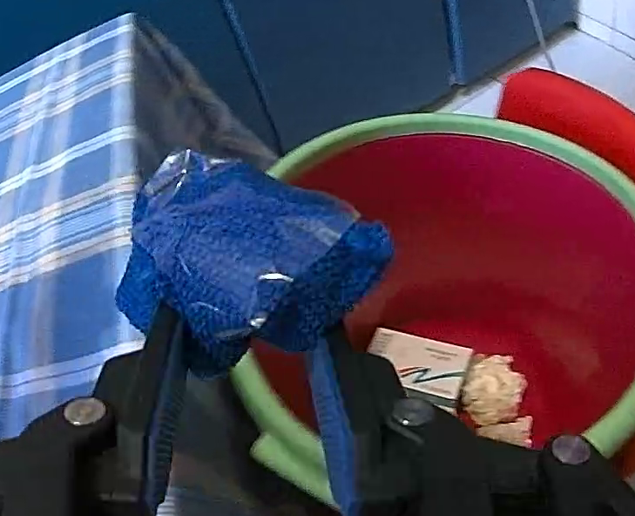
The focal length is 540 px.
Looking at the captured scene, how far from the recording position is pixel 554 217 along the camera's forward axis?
1.097 ft

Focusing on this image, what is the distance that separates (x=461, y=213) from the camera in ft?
1.246

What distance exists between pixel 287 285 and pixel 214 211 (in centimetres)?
2.6

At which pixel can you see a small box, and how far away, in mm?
(426,361), 445 mm

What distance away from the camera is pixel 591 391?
1.111 ft

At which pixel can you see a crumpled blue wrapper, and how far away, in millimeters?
(243, 269), 100 millimeters

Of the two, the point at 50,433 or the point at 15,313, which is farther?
the point at 15,313

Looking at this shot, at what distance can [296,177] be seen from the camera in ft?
1.053

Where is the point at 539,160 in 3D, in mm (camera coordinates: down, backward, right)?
(-58, -321, 145)

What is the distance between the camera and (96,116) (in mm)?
314

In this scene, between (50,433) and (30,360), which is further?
(30,360)

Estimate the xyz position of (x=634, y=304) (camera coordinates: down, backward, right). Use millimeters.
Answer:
(33, -269, 183)

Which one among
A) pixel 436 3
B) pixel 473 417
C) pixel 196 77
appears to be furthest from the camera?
pixel 436 3

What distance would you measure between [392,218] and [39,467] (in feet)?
1.102

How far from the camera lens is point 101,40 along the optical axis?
0.386 metres

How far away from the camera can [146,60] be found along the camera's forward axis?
37.9cm

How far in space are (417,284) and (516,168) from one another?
14.1cm

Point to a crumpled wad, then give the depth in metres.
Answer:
(496, 387), 0.423 metres

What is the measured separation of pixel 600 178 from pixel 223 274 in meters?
0.270

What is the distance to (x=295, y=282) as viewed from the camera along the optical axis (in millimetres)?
98
